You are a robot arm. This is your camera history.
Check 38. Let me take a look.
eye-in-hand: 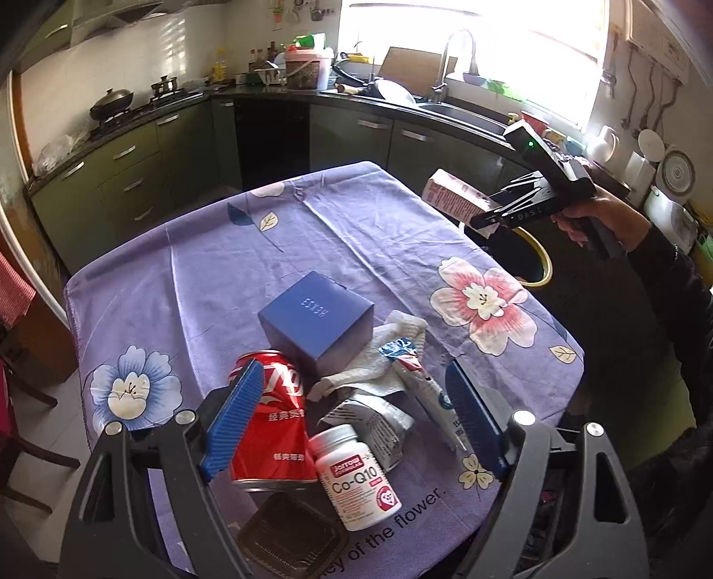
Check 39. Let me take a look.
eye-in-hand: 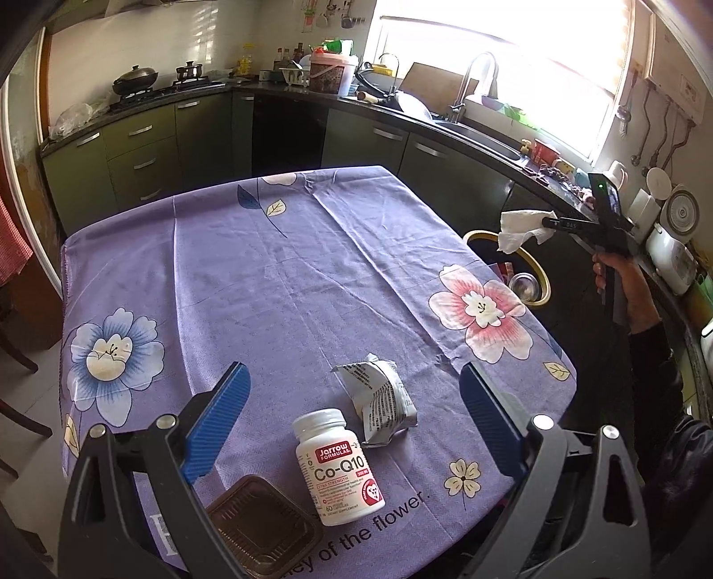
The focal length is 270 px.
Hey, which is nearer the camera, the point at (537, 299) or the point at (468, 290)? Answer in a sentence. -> In the depth comparison of the point at (537, 299) and the point at (468, 290), the closer one is the point at (468, 290).
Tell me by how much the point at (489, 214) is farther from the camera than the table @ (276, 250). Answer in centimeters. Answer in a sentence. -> In this image, the point at (489, 214) is behind the table @ (276, 250) by roughly 46.9 cm.
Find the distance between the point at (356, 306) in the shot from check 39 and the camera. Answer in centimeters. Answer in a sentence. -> The camera is separated from the point at (356, 306) in the shot from check 39 by 30.5 cm.
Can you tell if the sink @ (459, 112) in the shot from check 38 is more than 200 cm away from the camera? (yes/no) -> No
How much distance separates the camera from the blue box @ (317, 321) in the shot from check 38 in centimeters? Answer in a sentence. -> The blue box @ (317, 321) in the shot from check 38 is at a depth of 23.0 cm.
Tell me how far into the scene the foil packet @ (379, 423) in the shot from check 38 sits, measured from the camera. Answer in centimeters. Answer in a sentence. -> The foil packet @ (379, 423) in the shot from check 38 has a depth from the camera of 19.7 cm.
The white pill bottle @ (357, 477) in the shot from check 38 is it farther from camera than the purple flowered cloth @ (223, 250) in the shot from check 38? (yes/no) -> No
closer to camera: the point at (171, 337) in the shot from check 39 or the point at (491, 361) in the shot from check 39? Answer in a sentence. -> Between the point at (171, 337) in the shot from check 39 and the point at (491, 361) in the shot from check 39, the lens is nearest to the point at (171, 337) in the shot from check 39.
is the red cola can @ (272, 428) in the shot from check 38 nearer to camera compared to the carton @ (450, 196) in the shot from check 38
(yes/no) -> Yes
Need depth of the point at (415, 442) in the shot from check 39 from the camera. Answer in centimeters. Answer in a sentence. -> The camera sees the point at (415, 442) in the shot from check 39 at a depth of 20.9 cm.
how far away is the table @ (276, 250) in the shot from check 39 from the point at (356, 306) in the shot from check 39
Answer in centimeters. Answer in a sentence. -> Between the point at (356, 306) in the shot from check 39 and the table @ (276, 250) in the shot from check 39, the distance is 13.2 cm.
